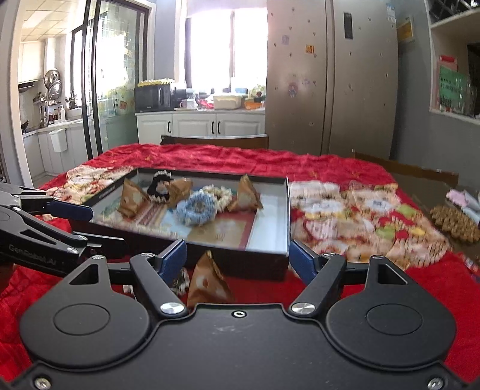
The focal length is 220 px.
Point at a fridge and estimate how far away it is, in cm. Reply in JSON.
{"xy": [332, 54], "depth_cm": 115.1}
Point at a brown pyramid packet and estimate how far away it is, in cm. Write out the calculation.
Location: (247, 199)
Edge pixels: (243, 176), (245, 210)
Apparent size = sqrt((245 - 243)**2 + (210 - 176)**2) = 34 px
Physical size ~ 5.5 cm
Distance = focal length * physical size / apparent size = 220 * 5.5 / 34 = 35.6 cm
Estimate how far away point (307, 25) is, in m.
1.109
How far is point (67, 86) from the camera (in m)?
2.654
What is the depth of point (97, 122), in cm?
168.9
